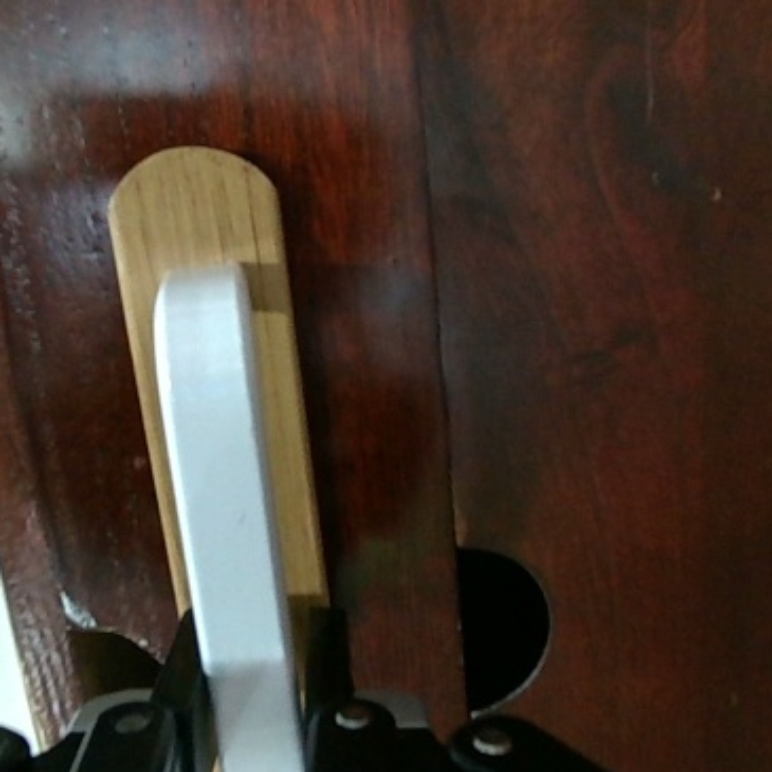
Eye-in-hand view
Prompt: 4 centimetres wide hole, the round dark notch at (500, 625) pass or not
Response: yes

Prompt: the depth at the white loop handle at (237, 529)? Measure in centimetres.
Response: 13.0

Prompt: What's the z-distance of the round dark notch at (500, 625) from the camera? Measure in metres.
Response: 0.184

